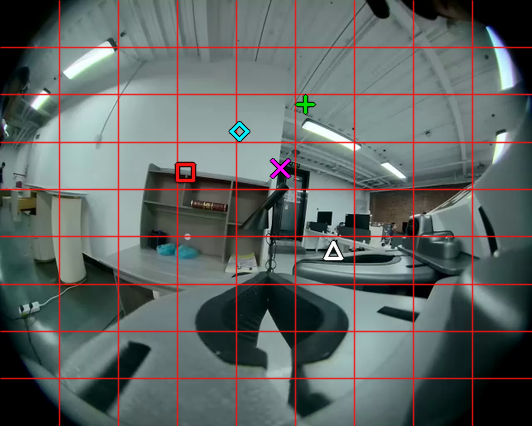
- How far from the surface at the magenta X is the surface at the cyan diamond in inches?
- 112.6 inches
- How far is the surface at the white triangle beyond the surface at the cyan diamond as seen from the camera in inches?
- 93.9 inches
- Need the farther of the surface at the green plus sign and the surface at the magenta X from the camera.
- the surface at the magenta X
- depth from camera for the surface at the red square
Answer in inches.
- 29.4 inches
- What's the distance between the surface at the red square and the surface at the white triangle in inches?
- 152.9 inches
